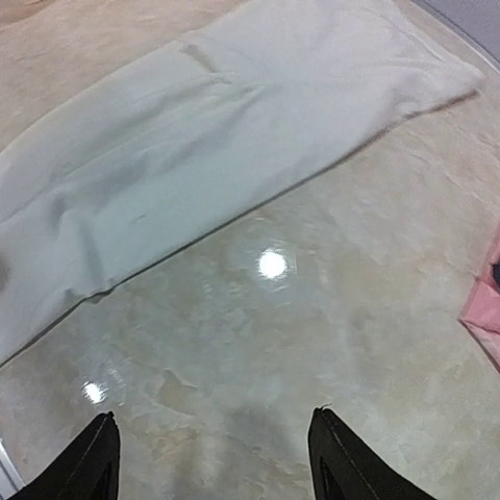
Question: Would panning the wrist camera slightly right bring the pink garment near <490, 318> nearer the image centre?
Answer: yes

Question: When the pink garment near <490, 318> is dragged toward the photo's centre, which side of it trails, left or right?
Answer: right

